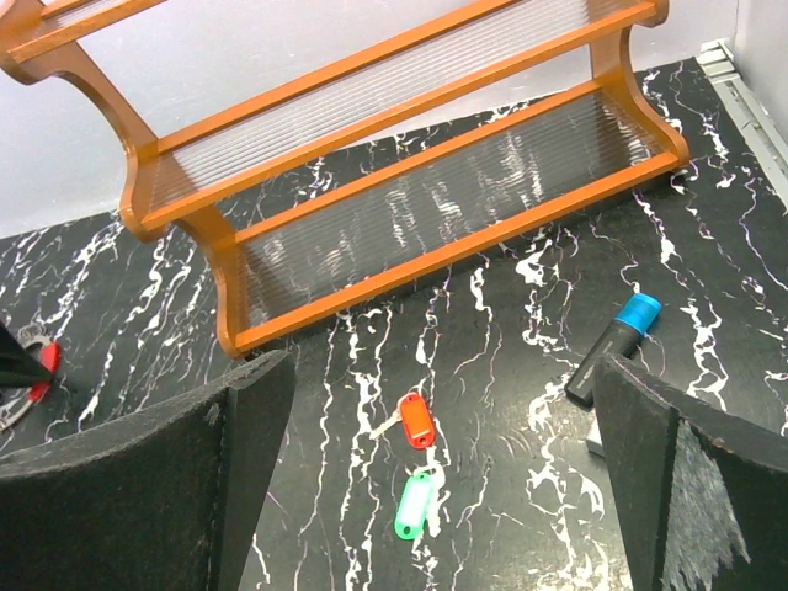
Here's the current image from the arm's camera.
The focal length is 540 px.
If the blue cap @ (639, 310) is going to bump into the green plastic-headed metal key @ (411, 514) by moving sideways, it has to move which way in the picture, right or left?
left
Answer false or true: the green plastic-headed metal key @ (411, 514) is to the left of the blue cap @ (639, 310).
true
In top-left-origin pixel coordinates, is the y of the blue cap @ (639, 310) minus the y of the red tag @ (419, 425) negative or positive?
negative
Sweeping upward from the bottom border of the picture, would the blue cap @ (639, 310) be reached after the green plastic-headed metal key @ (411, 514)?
yes
